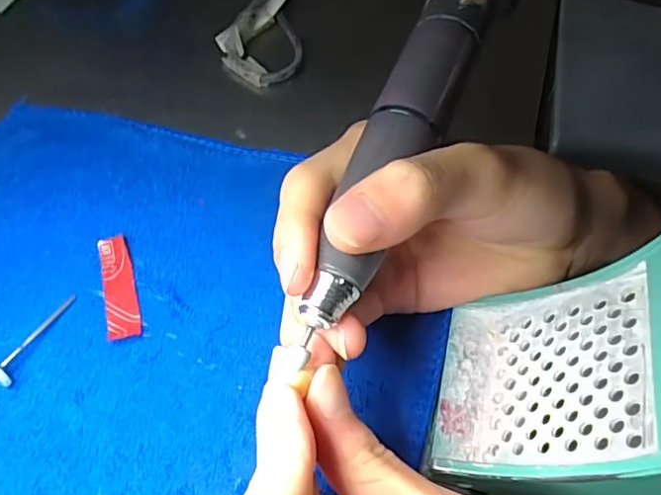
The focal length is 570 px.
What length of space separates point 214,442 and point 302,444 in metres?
0.089

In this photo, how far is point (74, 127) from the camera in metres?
0.319

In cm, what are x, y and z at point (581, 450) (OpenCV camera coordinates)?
(7.9, 6.4, 18.1)

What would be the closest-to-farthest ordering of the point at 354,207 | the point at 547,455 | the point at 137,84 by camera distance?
the point at 354,207
the point at 547,455
the point at 137,84

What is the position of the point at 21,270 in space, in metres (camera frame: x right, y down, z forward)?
(-0.147, 0.011, 0.265)

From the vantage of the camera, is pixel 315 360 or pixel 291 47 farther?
pixel 291 47

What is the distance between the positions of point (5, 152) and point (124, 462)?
195 mm

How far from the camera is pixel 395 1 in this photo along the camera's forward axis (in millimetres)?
390

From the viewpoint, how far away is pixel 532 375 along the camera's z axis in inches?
8.30

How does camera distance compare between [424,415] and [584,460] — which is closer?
[584,460]

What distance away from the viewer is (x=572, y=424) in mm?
188

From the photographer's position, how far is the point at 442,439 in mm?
212

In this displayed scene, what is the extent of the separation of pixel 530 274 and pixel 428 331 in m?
0.047

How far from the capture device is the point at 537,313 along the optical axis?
8.83 inches

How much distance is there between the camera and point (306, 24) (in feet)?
1.210

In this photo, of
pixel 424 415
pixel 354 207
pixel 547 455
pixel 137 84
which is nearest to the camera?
pixel 354 207

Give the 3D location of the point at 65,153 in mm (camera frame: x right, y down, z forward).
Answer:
(-146, -52, 310)

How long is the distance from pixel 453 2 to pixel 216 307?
0.155 m

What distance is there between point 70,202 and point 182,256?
0.239 ft

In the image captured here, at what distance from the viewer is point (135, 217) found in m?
0.281

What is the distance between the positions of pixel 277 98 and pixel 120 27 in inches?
5.44

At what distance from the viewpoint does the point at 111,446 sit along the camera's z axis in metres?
0.216

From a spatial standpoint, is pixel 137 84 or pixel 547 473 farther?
pixel 137 84
